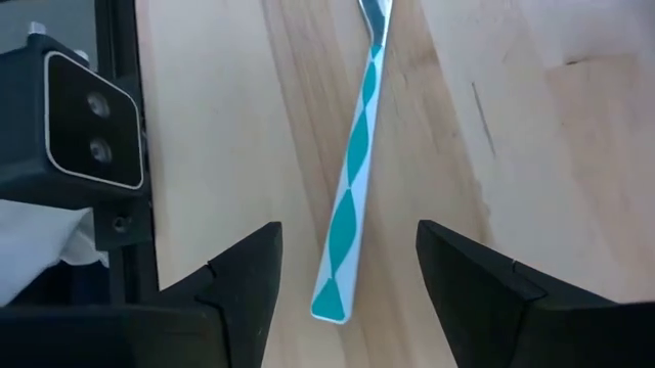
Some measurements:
Which is farther away in this picture, the knife near [352, 194] or pixel [284, 59]?
Answer:
Pixel [284, 59]
Pixel [551, 131] is how far from pixel [554, 273] (cm)?
Answer:
6.0 cm
Seen from the camera, which is farther off, pixel [547, 16] or pixel [447, 280]?
Answer:
Pixel [547, 16]
Does pixel [554, 273] or pixel [56, 17] sit farther from the camera?
Answer:
Pixel [56, 17]
What depth does the camera see pixel [551, 131] at (cm)?
Answer:
14.4 cm
Tell me the distance from the viewpoint to pixel [382, 25]. Give it in cm.
Answer:
15.2 cm
Estimate, in the real 3D scene, the distance from pixel [547, 16] to the knife near [352, 194]. Give it in cm.
Answer:
12.8 cm
